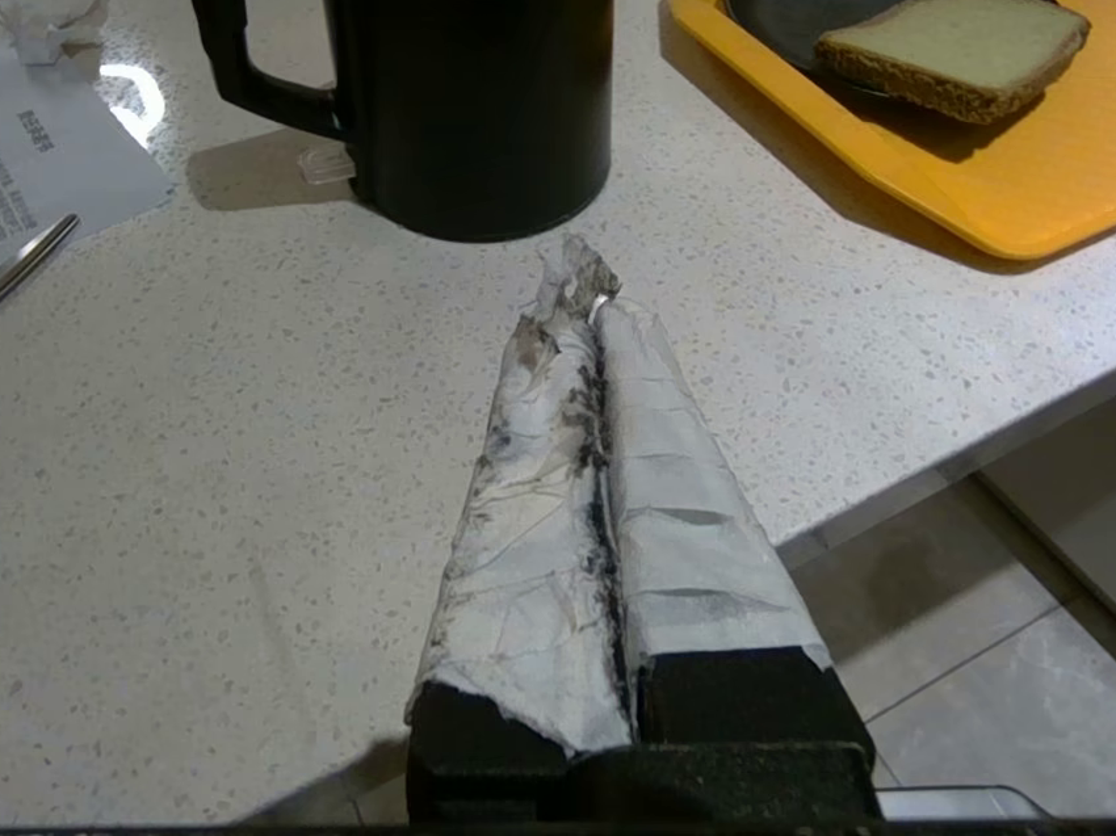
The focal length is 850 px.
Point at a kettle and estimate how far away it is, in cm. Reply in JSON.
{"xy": [466, 63], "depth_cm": 35.5}
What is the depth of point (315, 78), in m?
0.51
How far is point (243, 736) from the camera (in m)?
0.28
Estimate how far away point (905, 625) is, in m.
1.17
